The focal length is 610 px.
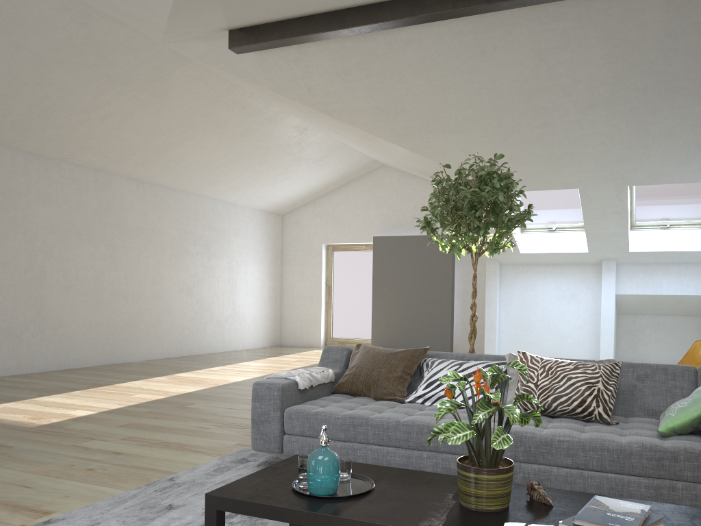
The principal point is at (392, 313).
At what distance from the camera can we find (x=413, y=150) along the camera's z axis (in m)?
7.56

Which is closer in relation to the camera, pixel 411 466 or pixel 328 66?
pixel 411 466

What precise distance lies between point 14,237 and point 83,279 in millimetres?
1100

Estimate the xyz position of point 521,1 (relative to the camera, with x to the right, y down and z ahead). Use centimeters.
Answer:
(105, -256, 497)

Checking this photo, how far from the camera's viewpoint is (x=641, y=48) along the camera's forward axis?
18.0 ft

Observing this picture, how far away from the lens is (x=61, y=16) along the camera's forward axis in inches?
222

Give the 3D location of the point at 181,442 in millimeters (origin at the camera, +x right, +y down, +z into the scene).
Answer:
(-1462, 892, 4212)

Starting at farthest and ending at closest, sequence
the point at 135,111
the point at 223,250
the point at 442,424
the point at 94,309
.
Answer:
the point at 223,250 > the point at 94,309 > the point at 135,111 > the point at 442,424

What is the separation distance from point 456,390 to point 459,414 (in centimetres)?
25

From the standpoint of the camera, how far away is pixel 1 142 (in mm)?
7195

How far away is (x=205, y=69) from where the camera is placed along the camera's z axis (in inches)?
281

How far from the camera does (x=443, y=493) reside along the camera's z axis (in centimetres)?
216

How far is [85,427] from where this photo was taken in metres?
4.61

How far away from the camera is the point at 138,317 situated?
9.32 m

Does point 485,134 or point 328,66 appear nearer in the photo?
point 328,66

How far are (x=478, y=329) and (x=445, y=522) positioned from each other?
9.57 meters

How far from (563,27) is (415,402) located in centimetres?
386

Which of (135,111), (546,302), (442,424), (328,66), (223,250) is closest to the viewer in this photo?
(442,424)

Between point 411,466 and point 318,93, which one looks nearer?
point 411,466

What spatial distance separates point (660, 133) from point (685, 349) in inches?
185

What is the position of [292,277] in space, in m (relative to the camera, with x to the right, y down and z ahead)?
(-2.11, -0.76, 12.86)

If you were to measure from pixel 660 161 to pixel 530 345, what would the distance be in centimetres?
396

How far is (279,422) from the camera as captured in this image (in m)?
3.36
